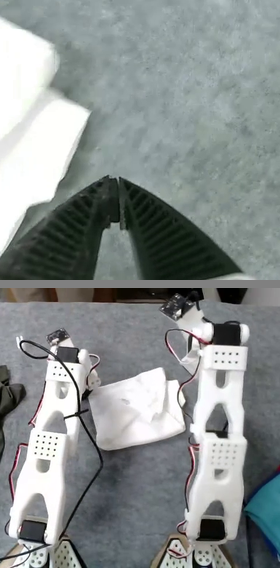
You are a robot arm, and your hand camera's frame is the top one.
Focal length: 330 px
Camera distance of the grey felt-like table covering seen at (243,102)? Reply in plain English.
It's about 229 millimetres away.
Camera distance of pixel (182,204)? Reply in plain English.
It's about 231 millimetres away.
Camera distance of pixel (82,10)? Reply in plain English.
It's about 200 millimetres away.
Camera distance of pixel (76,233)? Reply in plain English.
It's about 100 millimetres away.
